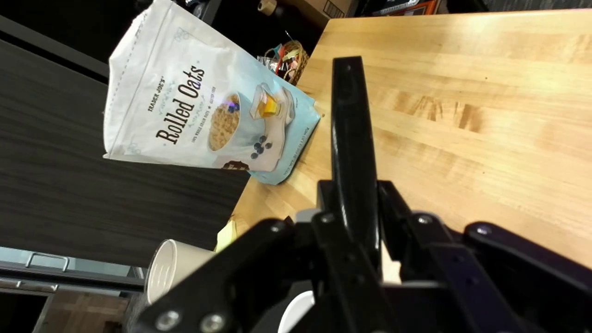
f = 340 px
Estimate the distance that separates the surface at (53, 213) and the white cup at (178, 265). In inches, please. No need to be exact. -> 15
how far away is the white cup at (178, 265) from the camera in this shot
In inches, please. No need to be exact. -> 20
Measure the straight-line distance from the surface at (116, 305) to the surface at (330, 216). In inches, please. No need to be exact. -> 188
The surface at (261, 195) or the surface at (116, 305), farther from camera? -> surface at (116, 305)
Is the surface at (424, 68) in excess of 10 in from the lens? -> yes
